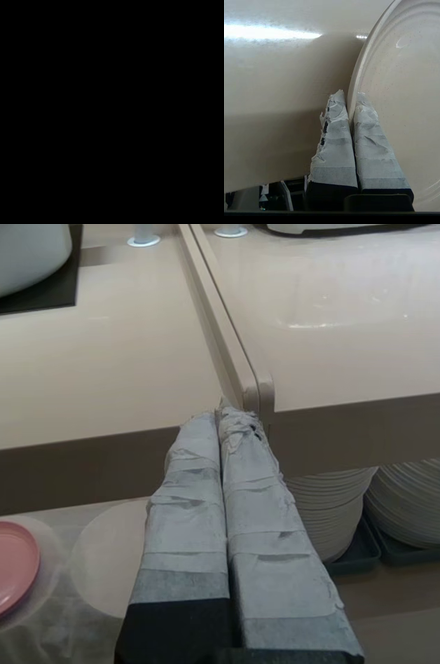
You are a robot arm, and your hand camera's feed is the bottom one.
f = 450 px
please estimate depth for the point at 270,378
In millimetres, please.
405 millimetres

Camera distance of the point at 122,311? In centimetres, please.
55.5 centimetres

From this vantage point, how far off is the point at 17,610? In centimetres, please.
68.8 centimetres

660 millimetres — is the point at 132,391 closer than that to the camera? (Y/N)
Y

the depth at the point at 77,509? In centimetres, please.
84.1 centimetres

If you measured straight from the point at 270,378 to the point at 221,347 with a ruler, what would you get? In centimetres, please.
8.9 centimetres

